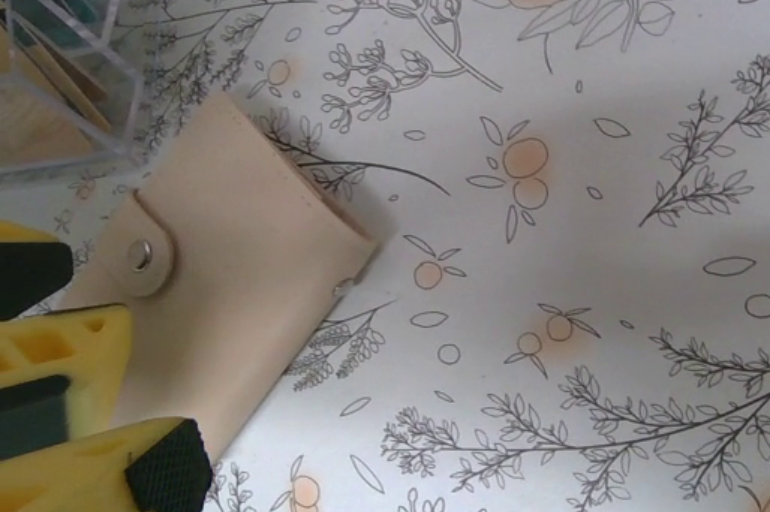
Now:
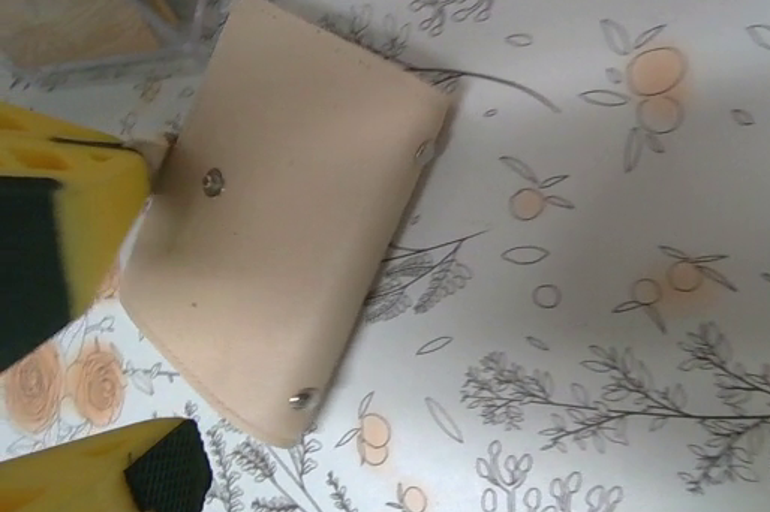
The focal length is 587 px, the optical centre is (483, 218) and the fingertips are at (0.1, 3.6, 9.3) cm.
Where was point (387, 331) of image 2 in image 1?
[312, 397]
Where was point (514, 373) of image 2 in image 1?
[426, 425]
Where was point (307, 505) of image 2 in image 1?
out of view
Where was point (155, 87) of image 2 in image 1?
[89, 186]
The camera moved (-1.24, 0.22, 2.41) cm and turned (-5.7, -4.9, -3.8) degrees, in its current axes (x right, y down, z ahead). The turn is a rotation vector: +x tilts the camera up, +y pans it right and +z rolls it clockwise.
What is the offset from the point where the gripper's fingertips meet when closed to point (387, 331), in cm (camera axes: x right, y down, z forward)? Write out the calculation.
Same point in image 1: (312, 397)
Lens distortion: small
Without the rotation = (312, 397) rotated by (5.7, 4.9, 3.8) degrees = (360, 322)
Shift in x = 360 − 387 = -27 px
Pixels from centre = 360 − 483 = -123 px
Depth = (focal length × move right − pixels from centre × move ahead) / shift = (587 × (-1.24) − (-123) × 2.41) / (-27) = (-727.88 − (-296.43)) / (-27) = -431.45 / (-27) = 16.0 cm
Right of the camera = (x − centre x) × depth / focal length = (387 − 483) × 16.0 / 587 = -2.6 cm
Down from the camera = (y − centre y) × depth / focal length = (331 − 218) × 16.0 / 587 = 3.1 cm
From the fingertips = (right, down, depth) − fingertips = (-2.6, 3.1, 16.0) − (0.1, 3.6, 9.3) = (-2.7, -0.5, 6.7) cm
If I closed now, would that point be between the fingertips? no
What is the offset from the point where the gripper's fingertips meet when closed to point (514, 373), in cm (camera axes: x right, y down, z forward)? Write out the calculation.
Same point in image 1: (426, 425)
Lens distortion: small
Without the rotation = (426, 425) rotated by (5.7, 4.9, 3.8) degrees = (466, 358)
Shift in x = 466 − 514 = -48 px
Pixels from centre = 466 − 483 = -17 px
Depth = (focal length × move right − pixels from centre × move ahead) / shift = (587 × (-1.24) − (-17) × 2.41) / (-48) = (-727.88 − (-40.97)) / (-48) = -686.91 / (-48) = 14.3 cm
Right of the camera = (x − centre x) × depth / focal length = (514 − 483) × 14.3 / 587 = 0.8 cm
Down from the camera = (y − centre y) × depth / focal length = (373 − 218) × 14.3 / 587 = 3.8 cm
From the fingertips = (right, down, depth) − fingertips = (0.8, 3.8, 14.3) − (0.1, 3.6, 9.3) = (0.7, 0.2, 5.0) cm
If I closed now, would that point be between the fingertips? no
